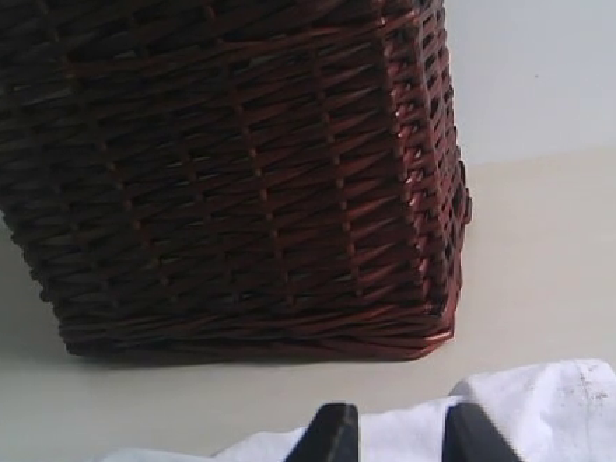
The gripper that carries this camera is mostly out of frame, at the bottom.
Fingertips to the basket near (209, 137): how far?
Answer:
28.7 cm.
